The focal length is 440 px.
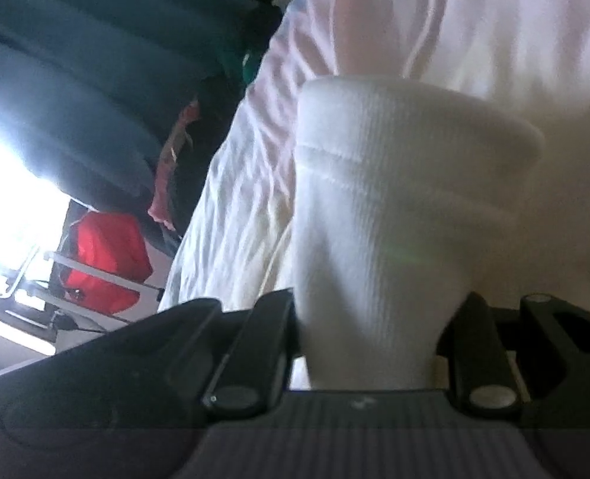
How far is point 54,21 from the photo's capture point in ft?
4.402

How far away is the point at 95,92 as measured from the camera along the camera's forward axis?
4.750ft

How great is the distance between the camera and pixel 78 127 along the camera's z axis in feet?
4.797

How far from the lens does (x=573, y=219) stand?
0.135 m

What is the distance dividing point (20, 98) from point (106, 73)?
37.4cm

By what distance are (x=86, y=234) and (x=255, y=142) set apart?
1.067m

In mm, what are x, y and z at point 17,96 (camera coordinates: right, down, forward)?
(-1091, -485, 1382)

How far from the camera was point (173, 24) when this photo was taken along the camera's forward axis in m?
1.459

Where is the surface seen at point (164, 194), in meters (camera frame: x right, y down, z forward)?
(-0.394, -0.125, 1.279)

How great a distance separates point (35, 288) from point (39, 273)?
20.0cm

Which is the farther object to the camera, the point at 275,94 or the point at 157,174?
the point at 157,174

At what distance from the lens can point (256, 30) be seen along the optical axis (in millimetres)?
1134

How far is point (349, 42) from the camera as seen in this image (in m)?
0.332

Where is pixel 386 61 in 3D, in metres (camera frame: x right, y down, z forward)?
(0.063, -0.126, 0.290)

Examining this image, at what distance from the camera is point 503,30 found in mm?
195

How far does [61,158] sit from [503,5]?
1.643 metres

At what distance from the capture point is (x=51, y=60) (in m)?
1.382

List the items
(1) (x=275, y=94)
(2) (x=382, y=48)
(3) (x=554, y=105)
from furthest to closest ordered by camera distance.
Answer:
(1) (x=275, y=94) > (2) (x=382, y=48) > (3) (x=554, y=105)

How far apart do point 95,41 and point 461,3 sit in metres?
1.565

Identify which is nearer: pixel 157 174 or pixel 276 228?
pixel 276 228

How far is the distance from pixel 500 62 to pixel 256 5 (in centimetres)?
154.2

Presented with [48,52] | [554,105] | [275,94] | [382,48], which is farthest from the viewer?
[48,52]
